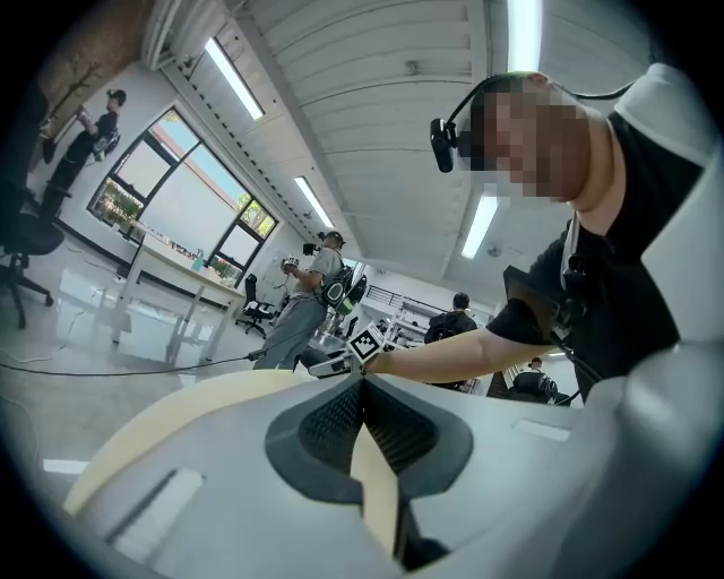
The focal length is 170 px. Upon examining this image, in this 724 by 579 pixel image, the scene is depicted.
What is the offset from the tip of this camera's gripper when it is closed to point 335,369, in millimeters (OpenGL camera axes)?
(-71, -137, -270)

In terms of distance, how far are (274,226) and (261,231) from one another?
390 millimetres

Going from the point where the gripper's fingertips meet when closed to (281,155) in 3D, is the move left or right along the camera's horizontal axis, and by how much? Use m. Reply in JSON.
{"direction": "left", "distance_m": 1.422}

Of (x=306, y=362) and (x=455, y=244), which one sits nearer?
(x=306, y=362)

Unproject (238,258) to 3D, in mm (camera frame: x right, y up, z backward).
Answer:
(-3050, 753, -3641)

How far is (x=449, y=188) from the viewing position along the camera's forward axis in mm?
1820

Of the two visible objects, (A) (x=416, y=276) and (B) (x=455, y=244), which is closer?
(B) (x=455, y=244)

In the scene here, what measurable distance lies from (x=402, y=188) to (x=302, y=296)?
1.999 metres

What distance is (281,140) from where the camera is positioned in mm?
2052

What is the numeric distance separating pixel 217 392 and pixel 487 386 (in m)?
3.893

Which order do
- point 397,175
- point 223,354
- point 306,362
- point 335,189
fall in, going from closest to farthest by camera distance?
point 306,362 → point 223,354 → point 397,175 → point 335,189

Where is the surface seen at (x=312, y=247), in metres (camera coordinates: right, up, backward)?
(-0.432, 0.366, -1.439)

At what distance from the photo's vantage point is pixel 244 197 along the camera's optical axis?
3249 mm

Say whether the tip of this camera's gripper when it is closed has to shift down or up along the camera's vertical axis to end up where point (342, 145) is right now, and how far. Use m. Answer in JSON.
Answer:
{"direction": "up", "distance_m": 1.954}

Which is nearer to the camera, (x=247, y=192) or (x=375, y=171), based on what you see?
(x=375, y=171)

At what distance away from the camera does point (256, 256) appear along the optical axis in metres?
4.005

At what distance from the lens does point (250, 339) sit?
2601 mm

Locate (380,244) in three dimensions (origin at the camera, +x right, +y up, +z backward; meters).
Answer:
(0.418, 1.007, -3.810)

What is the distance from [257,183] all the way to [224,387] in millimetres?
4342

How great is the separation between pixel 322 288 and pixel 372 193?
1.976 m

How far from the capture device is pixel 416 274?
391.7cm

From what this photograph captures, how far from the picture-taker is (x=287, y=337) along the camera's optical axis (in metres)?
1.228

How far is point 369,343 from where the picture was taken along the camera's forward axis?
0.379m

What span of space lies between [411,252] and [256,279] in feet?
10.937

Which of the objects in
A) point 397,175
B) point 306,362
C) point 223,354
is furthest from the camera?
point 397,175

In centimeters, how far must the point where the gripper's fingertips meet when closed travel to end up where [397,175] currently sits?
250.1

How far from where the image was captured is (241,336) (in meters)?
2.516
